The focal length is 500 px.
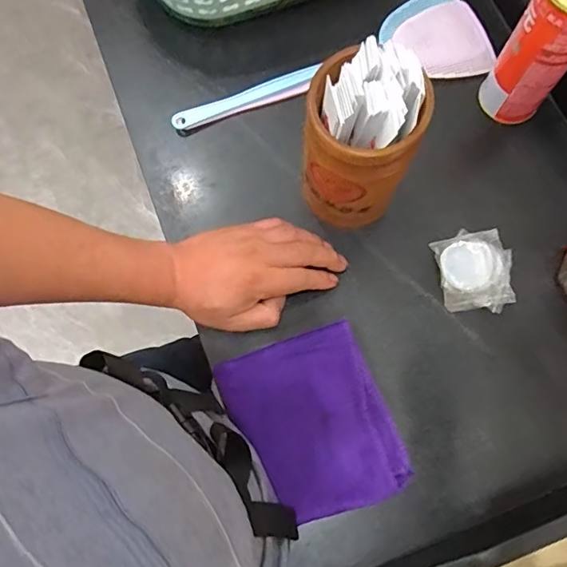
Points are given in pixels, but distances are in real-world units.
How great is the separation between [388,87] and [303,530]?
397mm

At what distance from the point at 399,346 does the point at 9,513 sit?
1.221 ft

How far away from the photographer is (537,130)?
56.2cm

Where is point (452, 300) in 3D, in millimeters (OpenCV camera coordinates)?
(164, 17, 485)

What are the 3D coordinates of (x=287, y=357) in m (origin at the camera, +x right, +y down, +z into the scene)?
(0.004, 0.071, 0.481)

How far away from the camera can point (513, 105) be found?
53.5 centimetres

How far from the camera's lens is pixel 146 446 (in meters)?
0.305

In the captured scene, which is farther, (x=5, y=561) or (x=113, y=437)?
(x=113, y=437)

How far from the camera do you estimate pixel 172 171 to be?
556mm

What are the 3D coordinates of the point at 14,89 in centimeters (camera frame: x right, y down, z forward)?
(-86.6, -62.4, 160.5)

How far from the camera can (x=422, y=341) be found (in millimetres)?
499

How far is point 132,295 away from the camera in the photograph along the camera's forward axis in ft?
1.464

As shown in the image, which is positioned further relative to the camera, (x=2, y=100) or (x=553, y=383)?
(x=2, y=100)

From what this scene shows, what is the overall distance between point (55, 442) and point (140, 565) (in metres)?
0.076

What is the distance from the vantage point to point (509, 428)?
1.587 ft

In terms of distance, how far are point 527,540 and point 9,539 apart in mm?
376

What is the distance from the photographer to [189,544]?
28.0cm

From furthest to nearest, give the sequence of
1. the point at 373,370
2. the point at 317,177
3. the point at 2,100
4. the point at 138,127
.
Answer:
the point at 2,100 → the point at 138,127 → the point at 373,370 → the point at 317,177

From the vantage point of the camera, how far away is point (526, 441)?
1.573ft

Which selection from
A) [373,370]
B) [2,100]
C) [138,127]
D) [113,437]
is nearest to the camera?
[113,437]

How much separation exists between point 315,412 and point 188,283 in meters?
0.169

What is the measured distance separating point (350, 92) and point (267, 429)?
0.297 metres

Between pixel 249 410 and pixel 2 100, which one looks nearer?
pixel 249 410
